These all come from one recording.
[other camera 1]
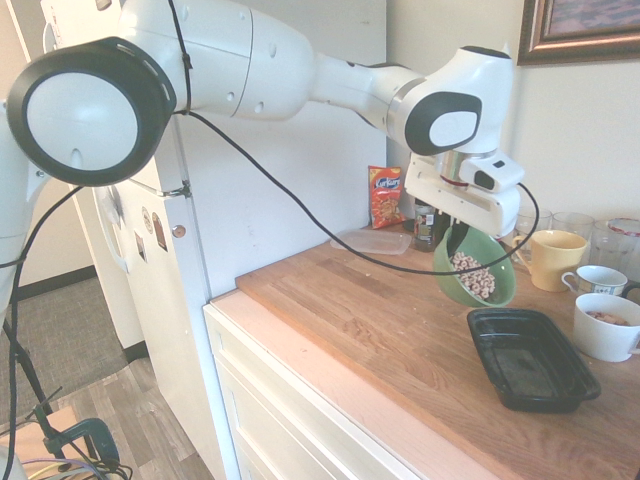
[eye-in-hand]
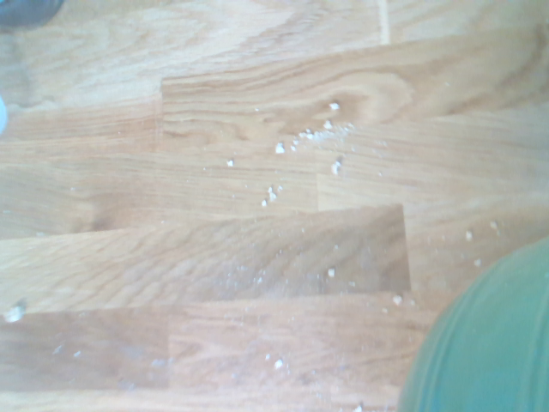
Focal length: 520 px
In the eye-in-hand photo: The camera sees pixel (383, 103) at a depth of 12.5 inches.
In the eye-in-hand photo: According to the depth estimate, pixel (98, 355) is 13.1 inches from the camera.
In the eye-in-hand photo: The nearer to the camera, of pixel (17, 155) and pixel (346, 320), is pixel (346, 320).
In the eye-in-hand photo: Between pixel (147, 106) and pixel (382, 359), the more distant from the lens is pixel (147, 106).
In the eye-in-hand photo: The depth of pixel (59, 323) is 13.5 inches.
